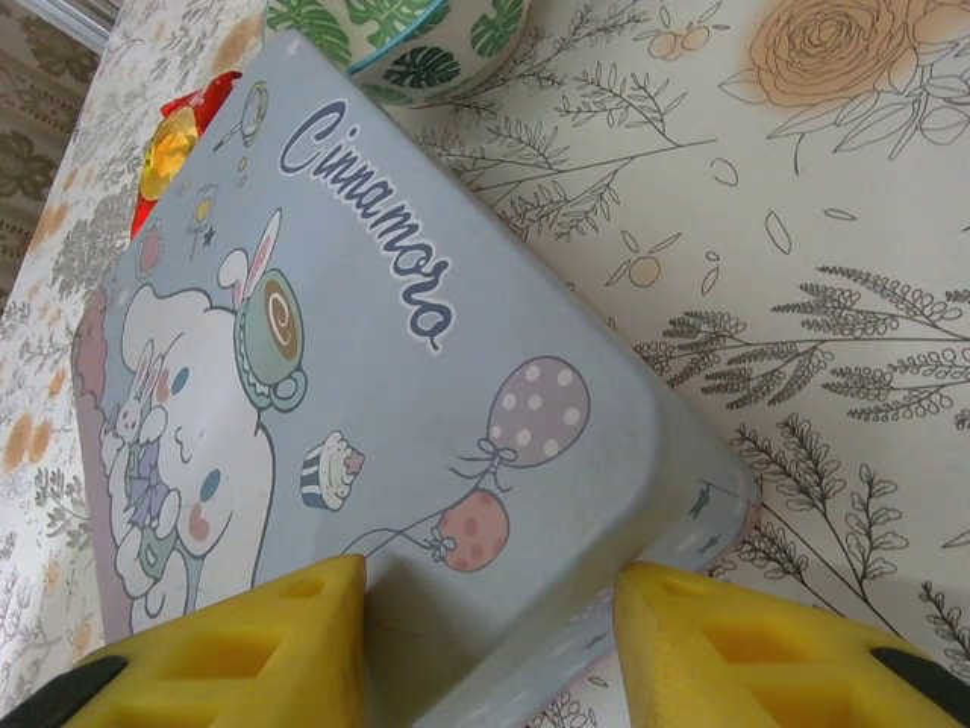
[request] you're the gripper. is the pastel tin at (455, 304) less than 1 inch from your fingertips? Write 1 for yes and 0 for no.
[reply] 0
